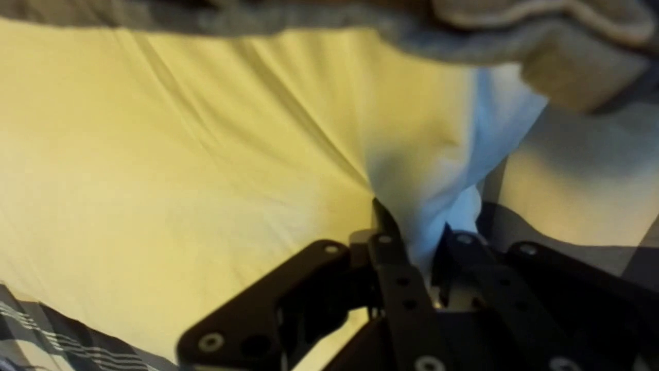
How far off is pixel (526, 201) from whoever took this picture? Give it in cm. About 19.1 centimetres
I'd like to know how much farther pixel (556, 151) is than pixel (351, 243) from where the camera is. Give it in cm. About 3.8 centimetres
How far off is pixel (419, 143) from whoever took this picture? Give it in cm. About 12.5 centimetres
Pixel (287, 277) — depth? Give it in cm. About 10.6 centimetres
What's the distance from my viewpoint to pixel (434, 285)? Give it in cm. About 14.2 centimetres
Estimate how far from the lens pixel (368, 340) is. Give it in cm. About 8.6 centimetres
